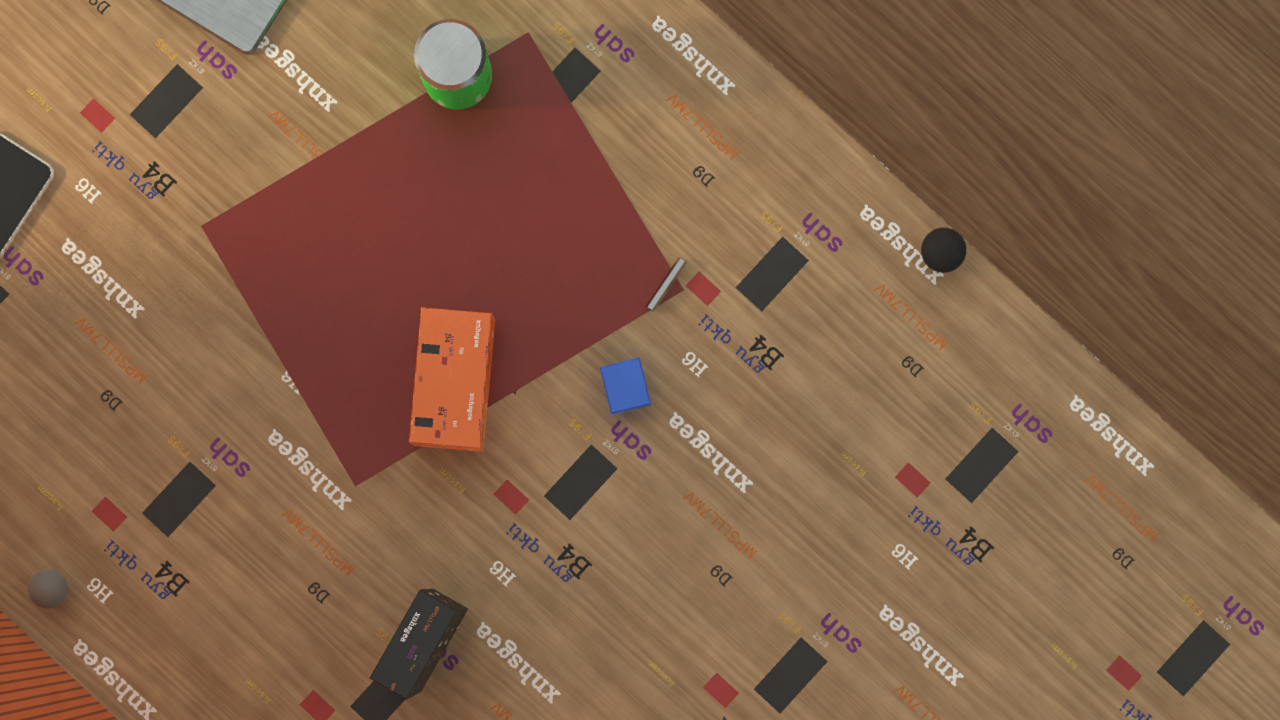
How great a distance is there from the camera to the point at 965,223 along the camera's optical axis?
3587 millimetres

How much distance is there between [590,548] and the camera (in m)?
2.859

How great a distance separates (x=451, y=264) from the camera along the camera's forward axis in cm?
287.7

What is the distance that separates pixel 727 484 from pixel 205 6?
67.2 cm

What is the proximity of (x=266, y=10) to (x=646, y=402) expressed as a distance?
520 millimetres

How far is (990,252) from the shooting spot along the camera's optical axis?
358.5 centimetres

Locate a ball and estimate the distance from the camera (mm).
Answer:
[48,588], 2819 mm

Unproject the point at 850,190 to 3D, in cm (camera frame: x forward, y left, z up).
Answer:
(288.4, -20.0, 16.1)

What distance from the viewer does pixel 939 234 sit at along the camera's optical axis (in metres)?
2.843

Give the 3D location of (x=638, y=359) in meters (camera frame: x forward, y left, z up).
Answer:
(2.847, 0.001, 0.000)

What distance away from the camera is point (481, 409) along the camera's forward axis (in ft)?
9.166

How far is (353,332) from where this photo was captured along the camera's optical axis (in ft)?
9.424

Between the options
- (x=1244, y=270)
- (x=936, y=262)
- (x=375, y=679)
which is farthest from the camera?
(x=1244, y=270)

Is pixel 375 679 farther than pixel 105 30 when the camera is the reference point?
No

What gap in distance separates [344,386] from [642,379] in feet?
0.928

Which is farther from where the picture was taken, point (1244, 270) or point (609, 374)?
point (1244, 270)

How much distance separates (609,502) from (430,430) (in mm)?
191

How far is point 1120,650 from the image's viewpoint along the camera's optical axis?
2853 mm
